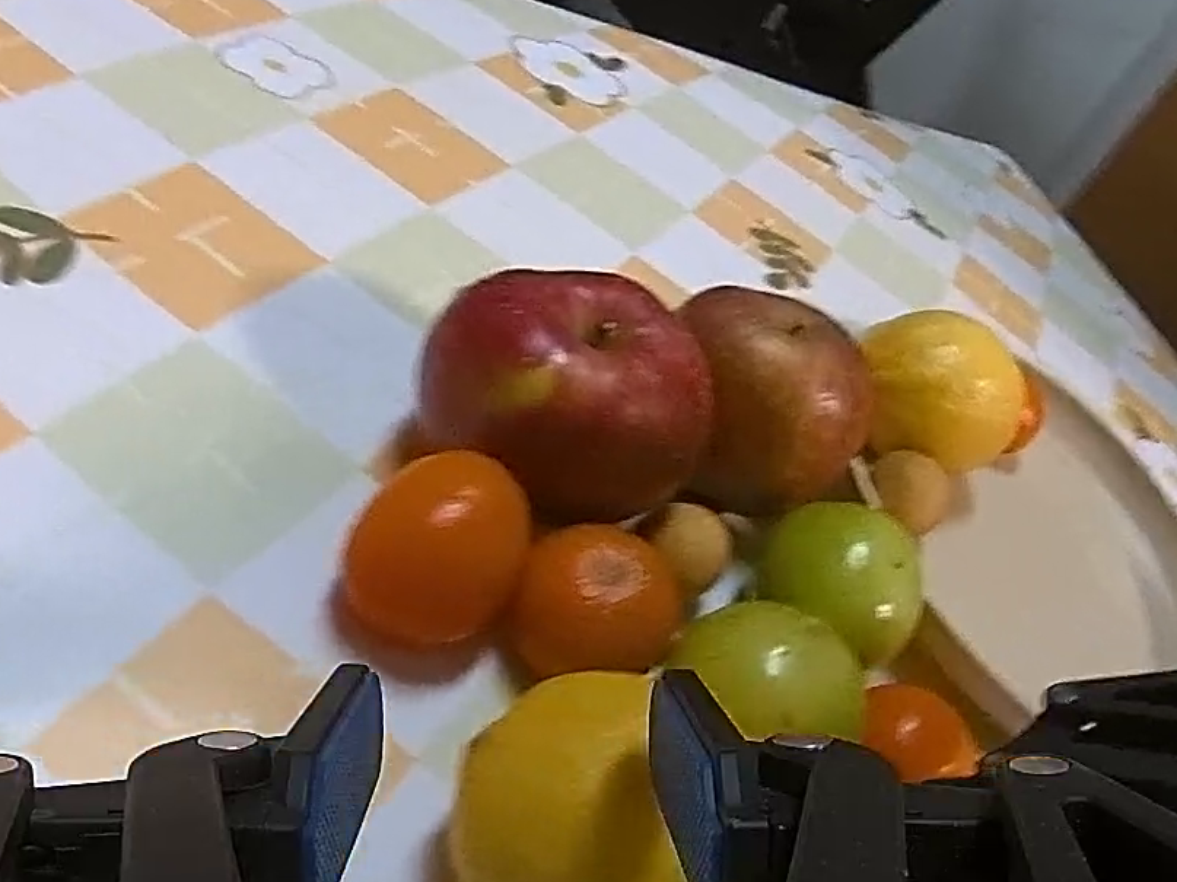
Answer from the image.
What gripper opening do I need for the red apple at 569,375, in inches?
Just about 2.7 inches.
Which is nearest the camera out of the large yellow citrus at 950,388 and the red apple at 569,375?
The red apple is nearer the lens.
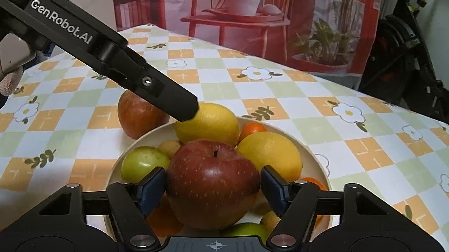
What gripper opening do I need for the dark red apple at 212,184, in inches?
Just about 2.0 inches.
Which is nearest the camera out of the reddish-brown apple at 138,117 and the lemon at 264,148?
The lemon is nearer the lens.
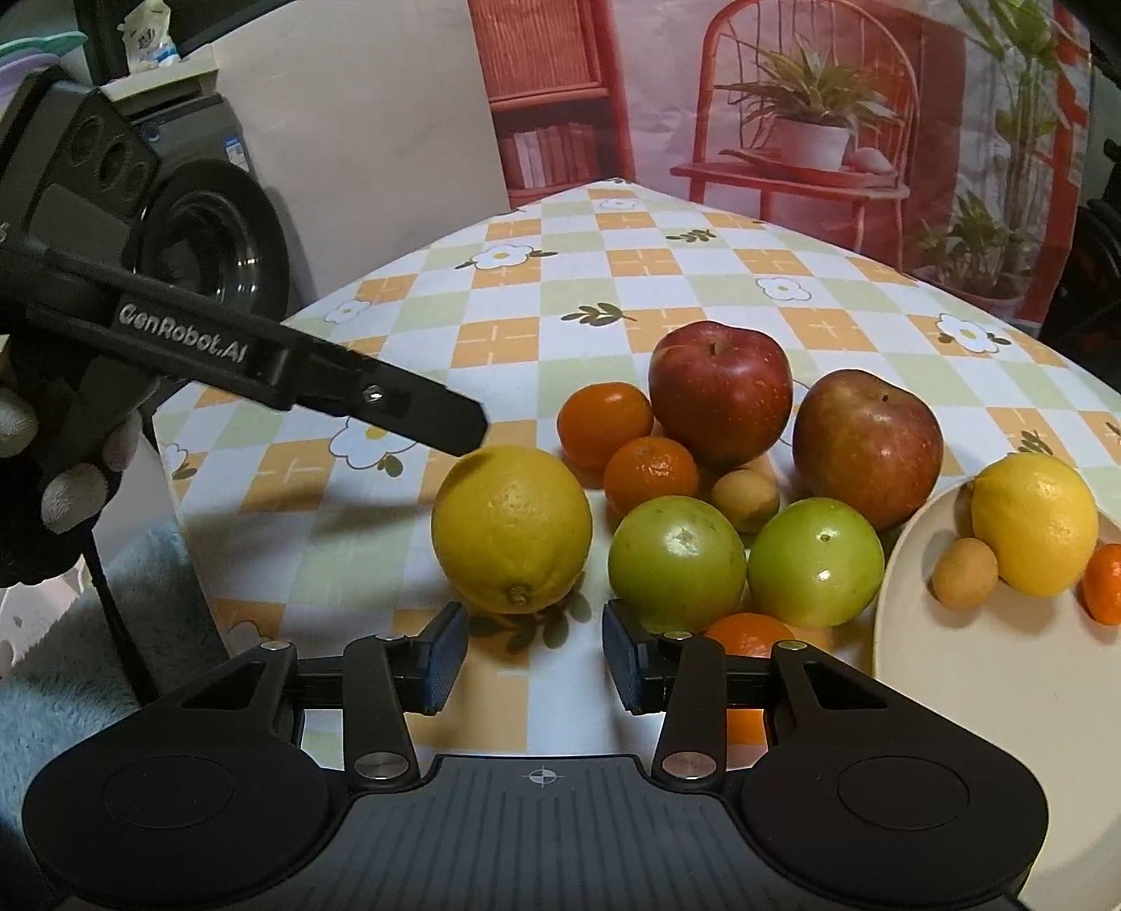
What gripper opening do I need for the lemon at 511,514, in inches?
Just about 2.0 inches.
